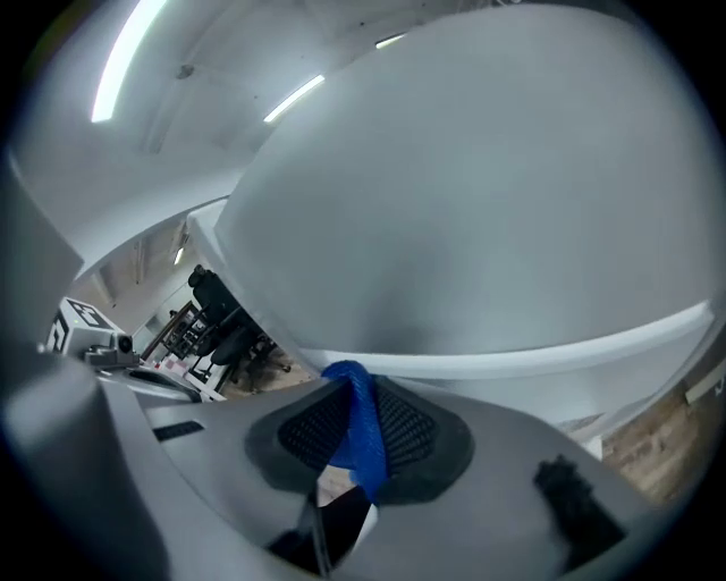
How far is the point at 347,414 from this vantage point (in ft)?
0.32

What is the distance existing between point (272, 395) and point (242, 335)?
1.49m

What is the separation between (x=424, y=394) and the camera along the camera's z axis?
0.250ft

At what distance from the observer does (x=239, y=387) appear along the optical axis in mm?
1449

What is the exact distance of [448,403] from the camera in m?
0.07

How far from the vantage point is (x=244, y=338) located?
117.9 cm

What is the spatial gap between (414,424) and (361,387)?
41mm

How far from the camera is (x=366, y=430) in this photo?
9.0cm

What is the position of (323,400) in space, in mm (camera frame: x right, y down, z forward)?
(-21, 54, 76)

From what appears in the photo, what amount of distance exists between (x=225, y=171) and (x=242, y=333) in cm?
331.5

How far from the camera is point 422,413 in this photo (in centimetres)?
6.3

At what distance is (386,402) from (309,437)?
0.05 m

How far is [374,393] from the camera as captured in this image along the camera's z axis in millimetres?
99

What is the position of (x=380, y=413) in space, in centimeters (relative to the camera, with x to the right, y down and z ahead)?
(0.9, 7.8, 9.5)

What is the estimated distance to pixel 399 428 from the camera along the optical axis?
0.07m

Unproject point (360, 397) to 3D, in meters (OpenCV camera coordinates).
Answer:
(-0.004, 0.066, 0.097)
